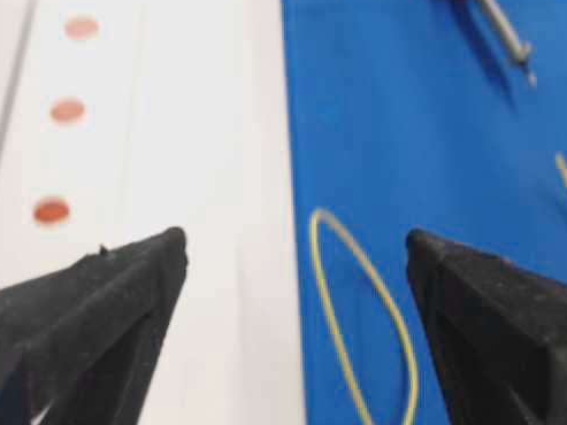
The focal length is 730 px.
Could you tell me how far apart the spot at pixel (415,14) and the spot at pixel (165,263) really are? Reply in plain English.
Answer: From the spot at pixel (415,14) to the spot at pixel (165,263) it is 35.1 cm.
Tell me how far it is between the spot at pixel (236,162) and the spot at pixel (562,85). Reply in plain English.
Answer: The actual distance between the spot at pixel (236,162) and the spot at pixel (562,85) is close to 19.3 cm.
what is distance of the spot at pixel (9,203) to the camera
Reply in plain English.
Answer: The distance between the camera and the spot at pixel (9,203) comes out to 34.0 cm.
Which one's further back, the spot at pixel (236,162) or the spot at pixel (22,300)? Reply in plain English.
Answer: Between the spot at pixel (236,162) and the spot at pixel (22,300), the object deeper in the scene is the spot at pixel (236,162).
Could you figure out which of the spot at pixel (415,14) and the spot at pixel (165,263) is farther away? Reply in plain English.
Answer: Between the spot at pixel (415,14) and the spot at pixel (165,263), the more distant from the lens is the spot at pixel (415,14).
What's the distance from my viewpoint to the spot at pixel (562,85)? Reply in plain English.
Answer: The distance between the lens and the spot at pixel (562,85) is 41.7 cm.
In this picture, how far from the camera is the spot at pixel (5,215)? Reply in plain English.
Answer: The spot at pixel (5,215) sits 33.6 cm from the camera.
